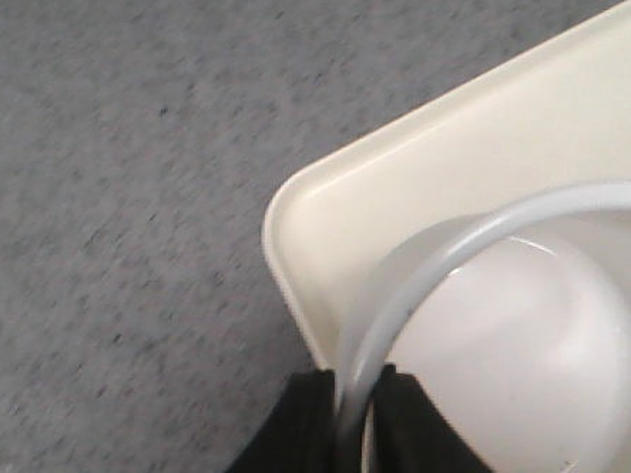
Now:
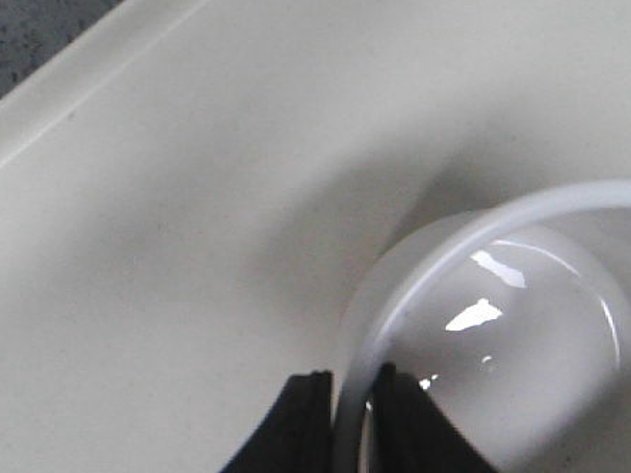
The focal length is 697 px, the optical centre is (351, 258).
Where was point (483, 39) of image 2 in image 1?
out of view
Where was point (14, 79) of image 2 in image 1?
[409, 110]
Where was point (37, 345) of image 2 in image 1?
[396, 248]
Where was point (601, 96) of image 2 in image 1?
out of view
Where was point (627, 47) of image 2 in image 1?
out of view
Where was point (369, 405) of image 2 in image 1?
on the gripper
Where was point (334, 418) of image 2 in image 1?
on the gripper
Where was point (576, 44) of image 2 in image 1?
out of view
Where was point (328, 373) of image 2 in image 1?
on the gripper
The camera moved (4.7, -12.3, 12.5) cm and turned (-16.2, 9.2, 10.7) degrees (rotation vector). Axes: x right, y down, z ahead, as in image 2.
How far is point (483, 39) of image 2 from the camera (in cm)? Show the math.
In image 1: out of view, so can't triangulate
Estimated depth ~ 20.5 cm
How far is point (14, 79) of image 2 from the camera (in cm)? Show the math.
In image 1: (409, 110)
Lens distortion: small
Without the rotation = (409, 110) rotated by (16.2, -9.2, -10.7) degrees = (245, -114)
Parallax in x = 245 - 14 = 231 px
Pixels from centre = 245 - 351 = -106 px
Depth = (focal length * move right - pixels from centre * move ahead) / parallax = (697 * 4.7 - (-106) * 12.5) / 231 = (3275.9 - (-1325)) / 231 = 4600.9 / 231 = 19.9 cm
